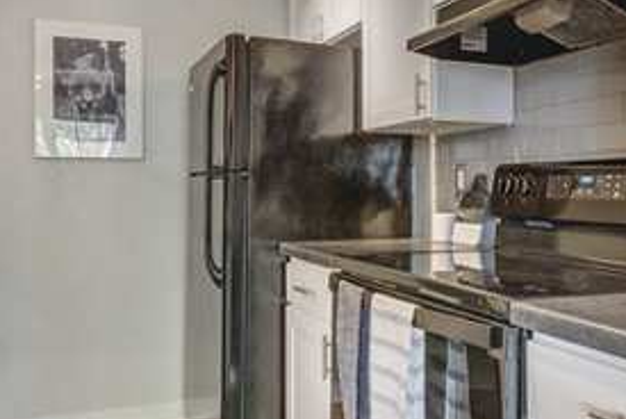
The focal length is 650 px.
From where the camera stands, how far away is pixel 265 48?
242 cm

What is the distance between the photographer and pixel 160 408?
324 centimetres

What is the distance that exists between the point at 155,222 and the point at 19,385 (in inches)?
37.8

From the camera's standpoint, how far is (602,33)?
5.49 feet

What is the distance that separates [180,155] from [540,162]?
185cm

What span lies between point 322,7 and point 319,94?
0.62 meters

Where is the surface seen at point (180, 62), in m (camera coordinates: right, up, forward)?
(-0.66, 0.74, 3.23)

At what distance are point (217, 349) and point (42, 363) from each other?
94 cm

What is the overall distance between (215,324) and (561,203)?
4.89 feet

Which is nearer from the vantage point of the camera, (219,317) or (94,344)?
(219,317)

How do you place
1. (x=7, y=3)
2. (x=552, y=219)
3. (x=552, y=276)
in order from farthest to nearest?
(x=7, y=3) > (x=552, y=219) > (x=552, y=276)

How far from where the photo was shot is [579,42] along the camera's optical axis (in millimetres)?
1766

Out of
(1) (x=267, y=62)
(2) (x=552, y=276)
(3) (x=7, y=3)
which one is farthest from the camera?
(3) (x=7, y=3)

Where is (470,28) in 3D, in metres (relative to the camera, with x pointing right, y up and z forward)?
(0.43, 0.50, 1.76)

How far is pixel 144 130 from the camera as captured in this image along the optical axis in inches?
125

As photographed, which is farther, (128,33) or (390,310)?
(128,33)

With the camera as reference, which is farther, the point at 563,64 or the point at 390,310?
the point at 563,64

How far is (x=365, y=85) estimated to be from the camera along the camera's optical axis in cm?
251

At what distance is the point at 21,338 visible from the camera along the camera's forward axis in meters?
3.01

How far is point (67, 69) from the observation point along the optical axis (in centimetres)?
304

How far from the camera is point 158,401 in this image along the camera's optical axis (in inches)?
128

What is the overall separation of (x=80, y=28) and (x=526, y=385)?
268cm

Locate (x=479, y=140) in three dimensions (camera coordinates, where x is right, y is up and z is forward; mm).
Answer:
(610, 258, 2371)
